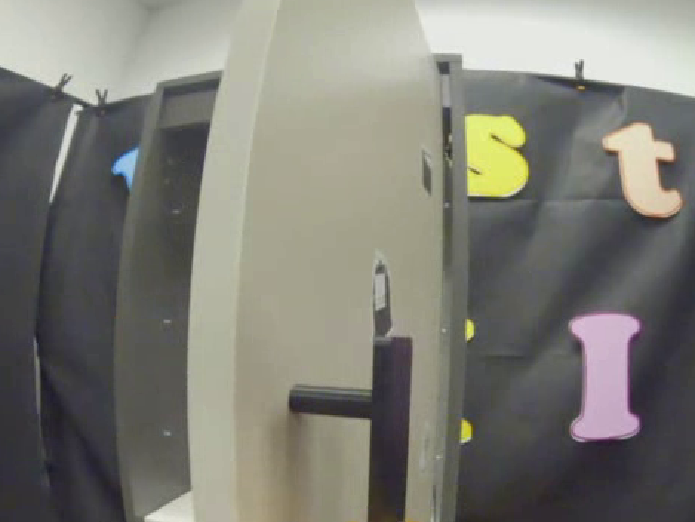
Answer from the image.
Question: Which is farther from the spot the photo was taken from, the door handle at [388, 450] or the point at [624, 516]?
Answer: The more distant is the point at [624, 516].

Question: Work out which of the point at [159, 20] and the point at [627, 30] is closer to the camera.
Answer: Looks like the point at [627, 30].

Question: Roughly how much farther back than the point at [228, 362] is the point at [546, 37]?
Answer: My estimate is 44.0 in.

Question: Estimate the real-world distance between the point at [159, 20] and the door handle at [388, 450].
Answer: 89.9 in

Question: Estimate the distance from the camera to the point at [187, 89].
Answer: 23.4 in, roughly.

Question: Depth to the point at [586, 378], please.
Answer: About 35.8 in from the camera.

